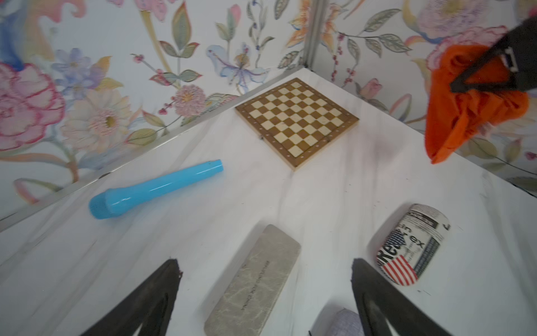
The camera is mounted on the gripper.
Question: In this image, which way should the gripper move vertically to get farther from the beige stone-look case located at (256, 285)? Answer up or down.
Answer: up

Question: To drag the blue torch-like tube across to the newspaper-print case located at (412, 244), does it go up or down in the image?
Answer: down

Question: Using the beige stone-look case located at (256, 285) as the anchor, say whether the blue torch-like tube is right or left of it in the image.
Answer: left

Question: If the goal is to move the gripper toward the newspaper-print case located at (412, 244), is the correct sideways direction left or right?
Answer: right

